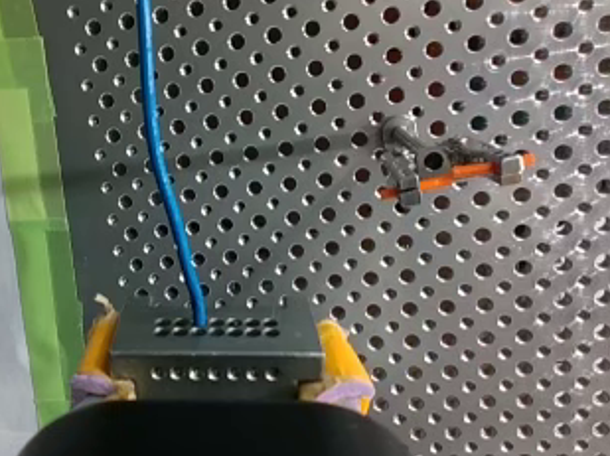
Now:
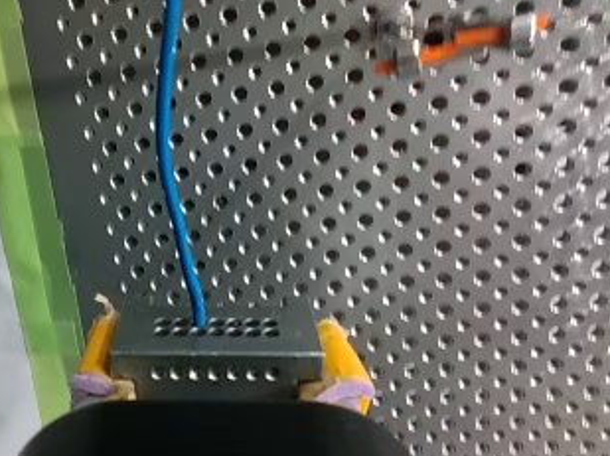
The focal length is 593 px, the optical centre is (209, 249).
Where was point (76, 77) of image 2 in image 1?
[102, 169]
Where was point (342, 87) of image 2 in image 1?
[350, 185]
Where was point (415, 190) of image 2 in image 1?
[421, 282]
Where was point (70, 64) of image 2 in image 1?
[97, 157]
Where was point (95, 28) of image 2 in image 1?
[123, 125]
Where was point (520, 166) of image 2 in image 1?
[520, 263]
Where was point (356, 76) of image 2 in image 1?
[363, 175]
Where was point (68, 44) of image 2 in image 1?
[97, 139]
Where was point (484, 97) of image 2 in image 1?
[484, 199]
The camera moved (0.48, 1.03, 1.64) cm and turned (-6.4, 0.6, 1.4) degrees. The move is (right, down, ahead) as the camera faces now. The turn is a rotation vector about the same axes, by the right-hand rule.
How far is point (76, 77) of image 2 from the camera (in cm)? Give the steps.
In image 1: (102, 169)
Lens distortion: small
Corrected for the turn = (102, 169) rotated by (6.4, -0.6, -1.4) degrees = (90, 103)
Disparity in y = 103 - 77 = 26 px
Pixels from centre = 103 - 249 = -146 px
Depth = (focal length * move down - pixels from centre * move ahead) / disparity = (593 * 1.03 - (-146) * 1.64) / 26 = (610.79 - (-239.44)) / 26 = 850.23 / 26 = 32.7 cm
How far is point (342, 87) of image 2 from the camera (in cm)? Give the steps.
In image 1: (350, 185)
Lens distortion: small
Corrected for the turn = (350, 185) rotated by (6.4, -0.6, -1.4) degrees = (344, 114)
Disparity in y = 114 - 87 = 27 px
Pixels from centre = 114 - 249 = -135 px
Depth = (focal length * move down - pixels from centre * move ahead) / disparity = (593 * 1.03 - (-135) * 1.64) / 27 = (610.79 - (-221.4)) / 27 = 832.19 / 27 = 30.8 cm
